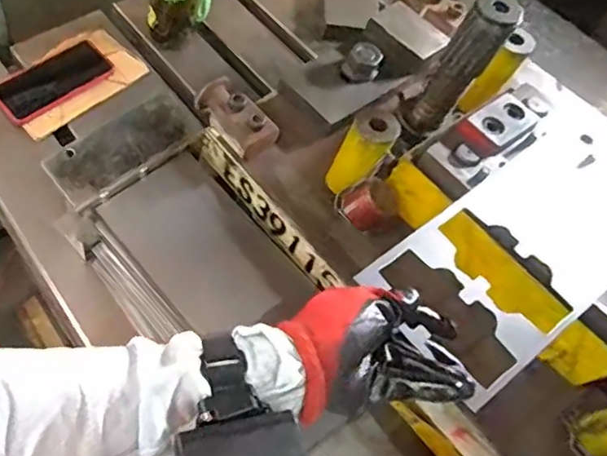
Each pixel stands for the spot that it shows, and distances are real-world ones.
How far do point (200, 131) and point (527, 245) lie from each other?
0.326 metres

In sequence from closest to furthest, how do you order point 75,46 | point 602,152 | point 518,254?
point 518,254
point 602,152
point 75,46

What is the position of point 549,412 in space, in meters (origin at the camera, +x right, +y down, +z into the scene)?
(0.196, 0.153, 0.550)

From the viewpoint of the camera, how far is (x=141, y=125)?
0.576m

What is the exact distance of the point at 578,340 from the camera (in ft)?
1.771

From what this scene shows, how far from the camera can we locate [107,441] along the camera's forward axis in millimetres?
308

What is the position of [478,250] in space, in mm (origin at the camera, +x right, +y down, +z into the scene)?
(143, 17, 541)

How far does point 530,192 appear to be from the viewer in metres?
0.549

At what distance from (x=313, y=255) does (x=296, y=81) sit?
0.198 metres

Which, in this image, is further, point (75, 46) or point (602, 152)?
point (75, 46)

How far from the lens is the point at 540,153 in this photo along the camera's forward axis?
22.42 inches

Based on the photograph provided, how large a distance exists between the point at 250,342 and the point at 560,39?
1299 mm

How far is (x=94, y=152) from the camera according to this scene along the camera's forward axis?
1.770 ft

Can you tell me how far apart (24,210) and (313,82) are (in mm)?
431

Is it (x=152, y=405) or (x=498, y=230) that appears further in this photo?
(x=498, y=230)

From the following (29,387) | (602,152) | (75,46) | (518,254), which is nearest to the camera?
(29,387)

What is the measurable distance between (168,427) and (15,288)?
129.9cm

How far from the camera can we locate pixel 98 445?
0.998 feet

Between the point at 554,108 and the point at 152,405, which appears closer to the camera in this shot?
the point at 152,405

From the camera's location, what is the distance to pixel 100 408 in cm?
30.8

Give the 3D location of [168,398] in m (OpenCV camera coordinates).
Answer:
(-0.080, 0.098, 0.320)

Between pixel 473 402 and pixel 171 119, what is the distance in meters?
0.385

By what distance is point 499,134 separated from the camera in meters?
0.557
